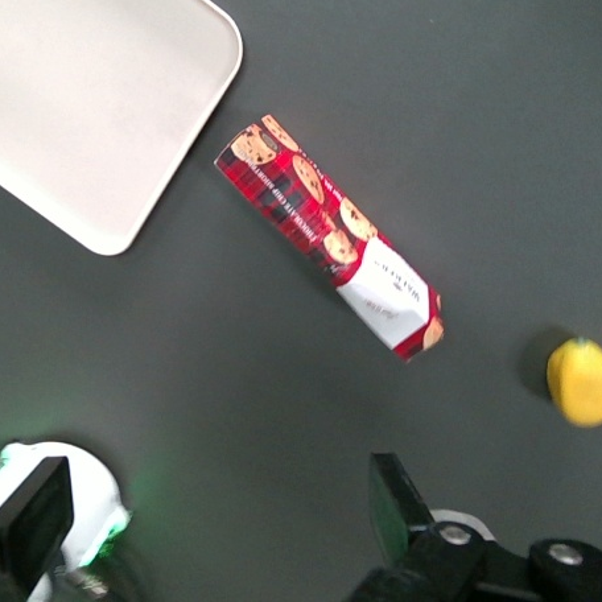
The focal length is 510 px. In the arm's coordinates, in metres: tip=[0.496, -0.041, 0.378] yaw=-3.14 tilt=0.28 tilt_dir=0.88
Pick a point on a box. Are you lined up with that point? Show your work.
Box: at (330, 238)
Spot straight below the gripper: (297, 232)
Offset right in the image ≈ 0.027 m
Offset up in the image ≈ -0.005 m
Image right, in the arm's axes = (cos(yaw), sin(yaw)) = (cos(-3.14), sin(-3.14)) = (-1.000, -0.002)
Image up, in the arm's axes = (-sin(yaw), cos(yaw)) = (0.002, -1.000)
Move = offset right × image right + offset up × image up = 0.027 × (-1.000, -0.002) + (-0.005) × (0.002, -1.000) = (-0.027, 0.005) m
Target = tip + move = (0.496, -0.041) + (-0.027, 0.005) = (0.469, -0.036) m
Distance to move = √((-0.027)² + 0.005²) = 0.027 m
Lined up (within 0.02 m)? 0.027 ≥ 0.02, so no
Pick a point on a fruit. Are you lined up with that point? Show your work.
Fruit: at (581, 383)
Spot straight below the gripper: (297, 232)
Offset right in the image ≈ 0.257 m
Offset up in the image ≈ -0.139 m
Image right, in the arm's axes = (cos(yaw), sin(yaw)) = (cos(-3.14), sin(-3.14)) = (-1.000, -0.002)
Image up, in the arm's axes = (-sin(yaw), cos(yaw)) = (0.002, -1.000)
Move = offset right × image right + offset up × image up = 0.257 × (-1.000, -0.002) + (-0.139) × (0.002, -1.000) = (-0.257, 0.138) m
Target = tip + move = (0.496, -0.041) + (-0.257, 0.138) = (0.239, 0.097) m
Distance to move = √((-0.257)² + 0.138²) = 0.292 m
Lined up (within 0.02 m)? 0.292 ≥ 0.02, so no
